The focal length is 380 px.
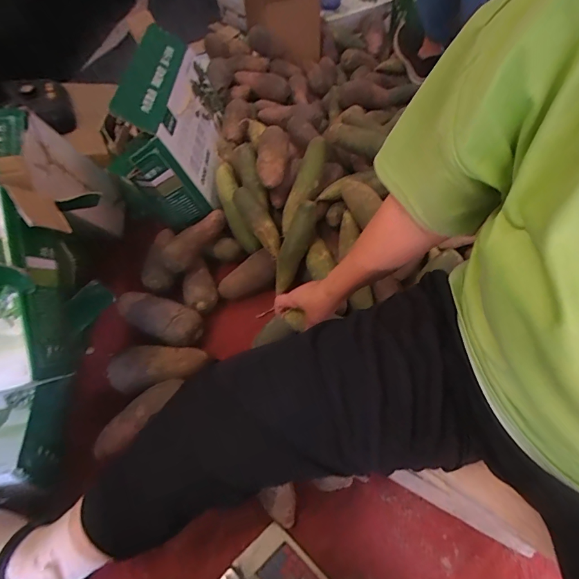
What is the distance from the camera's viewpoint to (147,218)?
3.253 ft

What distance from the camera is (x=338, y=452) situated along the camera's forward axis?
1.166 feet

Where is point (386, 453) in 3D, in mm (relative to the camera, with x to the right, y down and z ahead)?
(94, 158, 363)

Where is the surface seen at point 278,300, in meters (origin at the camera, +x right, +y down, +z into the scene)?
(-0.018, 0.019, 0.644)

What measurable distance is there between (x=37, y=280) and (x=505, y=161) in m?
0.540

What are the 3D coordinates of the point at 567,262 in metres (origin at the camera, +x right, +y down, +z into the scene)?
(0.149, -0.015, 0.202)

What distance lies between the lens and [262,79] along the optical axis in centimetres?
117.8

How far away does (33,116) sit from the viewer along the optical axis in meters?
0.612

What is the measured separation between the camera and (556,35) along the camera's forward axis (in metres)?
0.184

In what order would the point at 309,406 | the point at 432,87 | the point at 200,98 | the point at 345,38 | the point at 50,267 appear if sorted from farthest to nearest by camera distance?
the point at 345,38
the point at 200,98
the point at 50,267
the point at 309,406
the point at 432,87

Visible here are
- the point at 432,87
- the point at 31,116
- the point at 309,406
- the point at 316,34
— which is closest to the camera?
the point at 432,87

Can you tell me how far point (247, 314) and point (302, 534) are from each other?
1.338 ft

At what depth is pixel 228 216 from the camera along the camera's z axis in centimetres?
86.0

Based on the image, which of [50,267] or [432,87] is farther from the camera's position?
[50,267]

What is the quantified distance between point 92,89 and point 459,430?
3.935ft

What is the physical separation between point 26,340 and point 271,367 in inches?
12.61

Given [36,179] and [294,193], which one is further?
[294,193]

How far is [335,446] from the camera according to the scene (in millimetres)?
356

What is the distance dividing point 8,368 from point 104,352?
305 mm

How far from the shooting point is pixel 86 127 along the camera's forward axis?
1.042 m

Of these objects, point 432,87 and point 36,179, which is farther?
point 36,179

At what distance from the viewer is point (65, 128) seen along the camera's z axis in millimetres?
1037

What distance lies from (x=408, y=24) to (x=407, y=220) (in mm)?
1294
